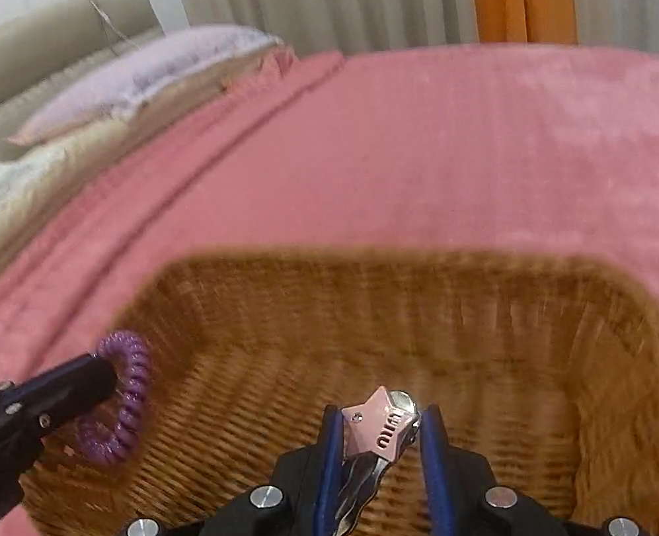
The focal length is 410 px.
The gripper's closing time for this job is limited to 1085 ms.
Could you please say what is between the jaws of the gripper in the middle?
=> A hair clip with a pink star.
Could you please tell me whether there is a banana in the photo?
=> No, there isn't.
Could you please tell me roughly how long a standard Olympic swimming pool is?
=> A standard Olympic swimming pool is 50 metres long.
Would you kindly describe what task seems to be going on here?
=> Moving hair accessories into or out of a basket.
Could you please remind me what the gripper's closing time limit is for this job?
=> The gripper's closing time is limited to 1085 ms.
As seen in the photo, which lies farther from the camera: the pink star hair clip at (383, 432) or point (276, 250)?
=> point (276, 250)
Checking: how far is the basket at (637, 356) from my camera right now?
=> around 12.1 centimeters
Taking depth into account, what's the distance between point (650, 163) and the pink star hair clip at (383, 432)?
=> around 40.5 centimeters
